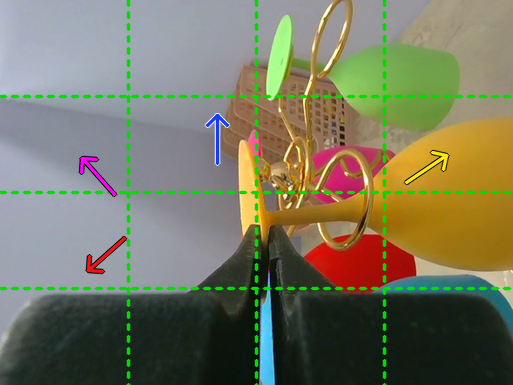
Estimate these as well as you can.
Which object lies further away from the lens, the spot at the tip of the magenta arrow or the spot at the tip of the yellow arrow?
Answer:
The spot at the tip of the magenta arrow
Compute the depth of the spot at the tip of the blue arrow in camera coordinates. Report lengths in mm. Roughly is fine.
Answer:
1013 millimetres
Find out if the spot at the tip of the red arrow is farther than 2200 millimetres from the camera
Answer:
Nope
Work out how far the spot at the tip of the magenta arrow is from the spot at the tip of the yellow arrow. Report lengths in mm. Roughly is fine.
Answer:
1037 millimetres
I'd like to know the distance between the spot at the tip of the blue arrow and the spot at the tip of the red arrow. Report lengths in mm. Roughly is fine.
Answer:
558 millimetres
